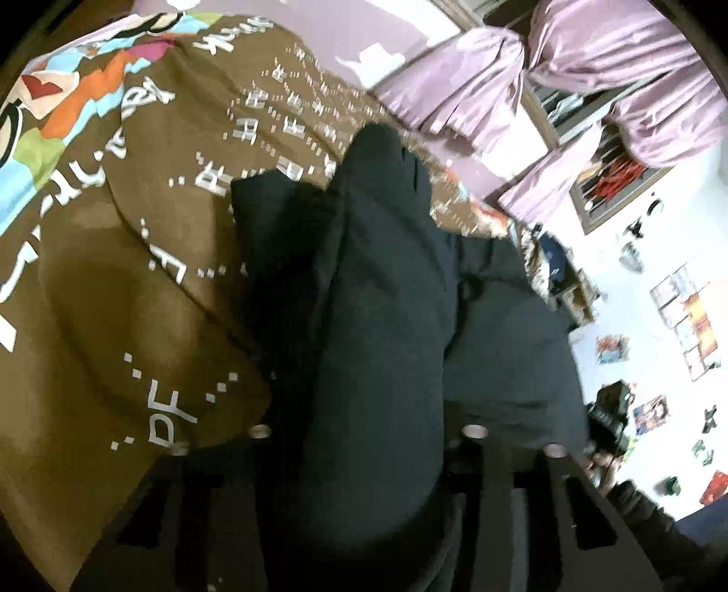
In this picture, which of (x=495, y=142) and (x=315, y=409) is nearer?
(x=315, y=409)

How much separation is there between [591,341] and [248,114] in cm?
264.2

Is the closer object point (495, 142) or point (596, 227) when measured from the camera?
point (495, 142)

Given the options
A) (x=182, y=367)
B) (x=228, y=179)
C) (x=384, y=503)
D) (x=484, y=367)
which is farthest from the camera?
(x=228, y=179)

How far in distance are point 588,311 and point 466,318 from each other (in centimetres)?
214.1

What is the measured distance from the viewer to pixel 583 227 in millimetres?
1348

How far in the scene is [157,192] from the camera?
130mm

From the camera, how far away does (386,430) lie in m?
0.08

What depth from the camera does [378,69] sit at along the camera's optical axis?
0.65 m

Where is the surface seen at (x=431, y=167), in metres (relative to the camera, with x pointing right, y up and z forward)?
(0.175, 0.365, 0.653)

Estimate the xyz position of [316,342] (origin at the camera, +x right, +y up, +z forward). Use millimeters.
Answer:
(-17, -13, 97)

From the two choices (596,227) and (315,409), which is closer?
(315,409)

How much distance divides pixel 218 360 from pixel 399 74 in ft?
3.04

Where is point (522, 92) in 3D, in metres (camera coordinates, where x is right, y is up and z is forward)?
(0.591, 0.804, 0.682)

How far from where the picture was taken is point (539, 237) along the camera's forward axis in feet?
4.29

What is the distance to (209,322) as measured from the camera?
13.1 cm

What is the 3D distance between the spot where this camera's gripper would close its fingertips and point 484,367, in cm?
6.7

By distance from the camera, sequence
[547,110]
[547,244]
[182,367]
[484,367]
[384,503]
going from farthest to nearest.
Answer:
1. [547,244]
2. [547,110]
3. [484,367]
4. [182,367]
5. [384,503]

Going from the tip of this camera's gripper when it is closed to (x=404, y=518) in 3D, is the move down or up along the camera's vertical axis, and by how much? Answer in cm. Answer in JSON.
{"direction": "down", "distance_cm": 2.5}

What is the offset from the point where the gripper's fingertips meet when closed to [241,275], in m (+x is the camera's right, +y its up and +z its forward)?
(-0.072, 0.053, 0.021)

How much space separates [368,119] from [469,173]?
64.0 centimetres

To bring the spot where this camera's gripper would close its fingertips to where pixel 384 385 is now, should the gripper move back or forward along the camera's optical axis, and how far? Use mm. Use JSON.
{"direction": "back", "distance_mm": 45}

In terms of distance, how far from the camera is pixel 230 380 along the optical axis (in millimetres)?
126

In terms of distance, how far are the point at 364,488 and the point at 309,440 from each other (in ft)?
0.07

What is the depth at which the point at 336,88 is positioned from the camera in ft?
1.70

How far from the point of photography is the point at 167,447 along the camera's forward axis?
3.58 inches

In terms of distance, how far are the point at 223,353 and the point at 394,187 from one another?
0.12 m
